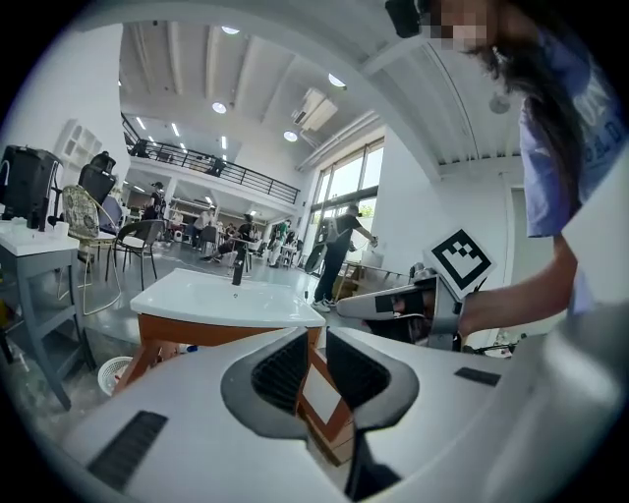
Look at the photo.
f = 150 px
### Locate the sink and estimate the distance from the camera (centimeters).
(x=220, y=296), 56 cm

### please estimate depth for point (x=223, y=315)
roughly 35 cm

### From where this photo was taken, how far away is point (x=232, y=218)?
roughly 558 cm

